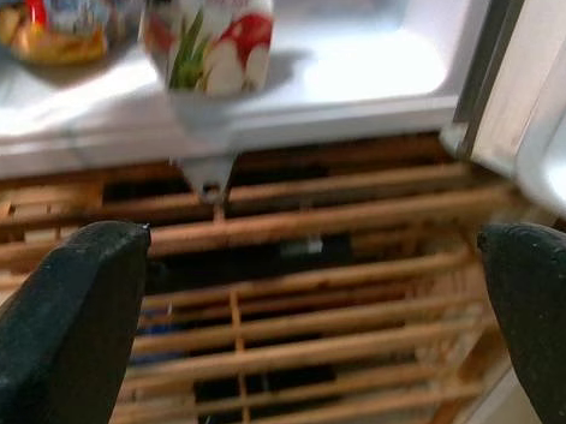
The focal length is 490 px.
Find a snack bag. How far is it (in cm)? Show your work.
Position in the image: (206, 31)
Endpoints: (150, 1), (272, 1)
Apparent size = 272 - 150 = 122 px
Actual size ≈ 7.4 cm
Depth = focal length * actual size / apparent size = 490 * 7.4 / 122 = 29.7 cm
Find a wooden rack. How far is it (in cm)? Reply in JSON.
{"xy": [240, 387], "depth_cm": 56.3}
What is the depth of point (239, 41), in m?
0.309
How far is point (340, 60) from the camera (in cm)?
36.8
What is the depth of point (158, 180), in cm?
35.1
